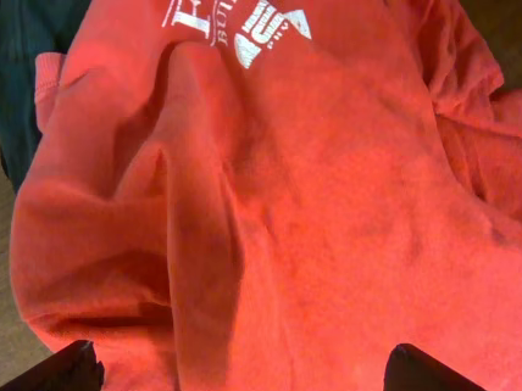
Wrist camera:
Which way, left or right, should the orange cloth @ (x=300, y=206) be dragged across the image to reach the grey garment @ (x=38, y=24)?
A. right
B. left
B. left
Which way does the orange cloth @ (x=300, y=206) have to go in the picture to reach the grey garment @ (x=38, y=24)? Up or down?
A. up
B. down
A. up
